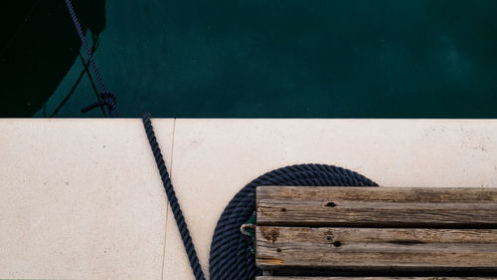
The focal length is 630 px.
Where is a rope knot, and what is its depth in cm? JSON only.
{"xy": [104, 102], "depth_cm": 214.1}
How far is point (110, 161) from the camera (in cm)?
183.8
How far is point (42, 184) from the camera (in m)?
1.80
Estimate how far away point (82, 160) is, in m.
1.83
